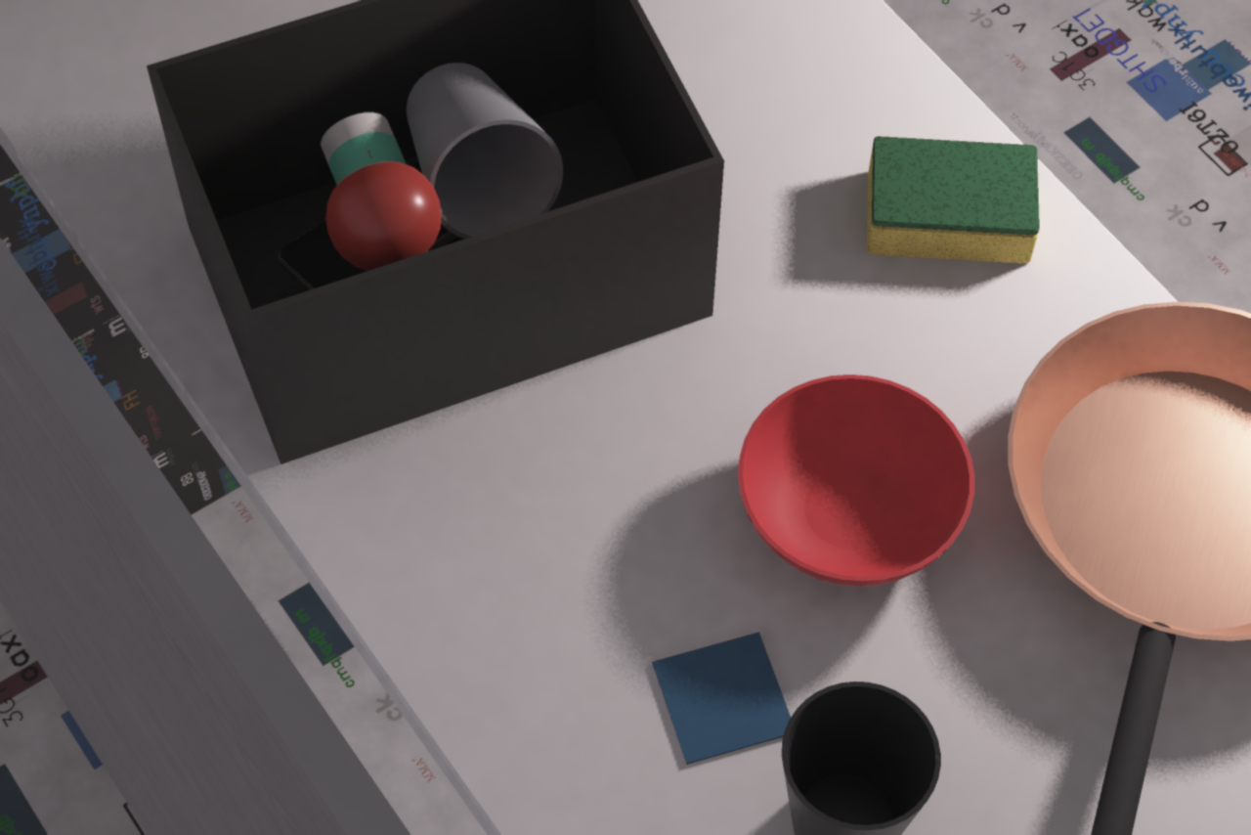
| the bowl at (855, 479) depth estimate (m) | 1.48 |
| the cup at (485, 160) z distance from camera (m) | 1.52 |
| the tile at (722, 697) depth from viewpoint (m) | 1.41 |
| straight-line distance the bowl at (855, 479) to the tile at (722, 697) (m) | 0.17 |
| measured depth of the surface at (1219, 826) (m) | 1.37 |
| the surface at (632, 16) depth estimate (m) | 1.47 |
